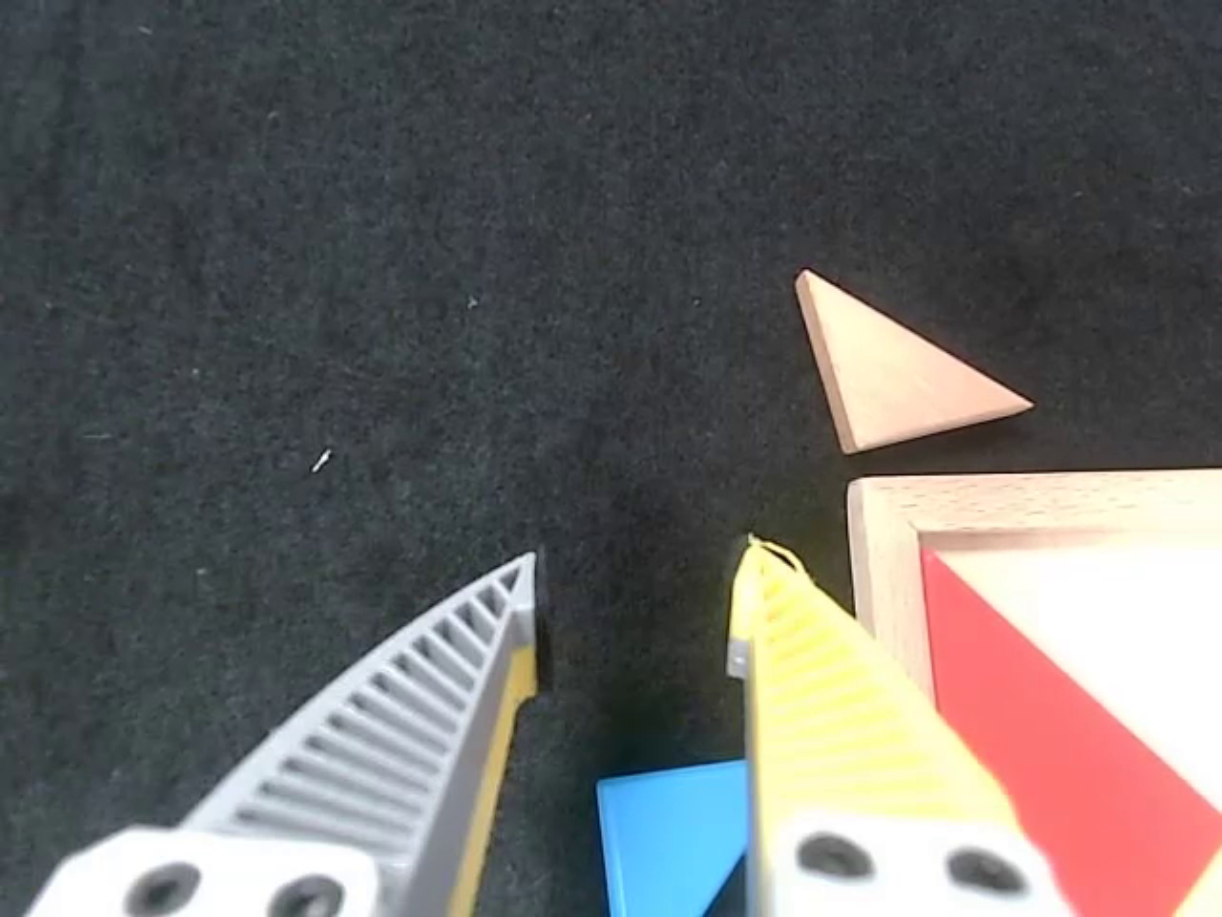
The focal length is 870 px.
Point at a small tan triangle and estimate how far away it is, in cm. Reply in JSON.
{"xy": [898, 390], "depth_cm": 15.6}
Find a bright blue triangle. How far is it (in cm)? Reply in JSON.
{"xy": [673, 822], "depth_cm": 14.1}
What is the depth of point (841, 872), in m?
0.08
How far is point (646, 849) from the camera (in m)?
0.14
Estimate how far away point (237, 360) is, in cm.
15.8
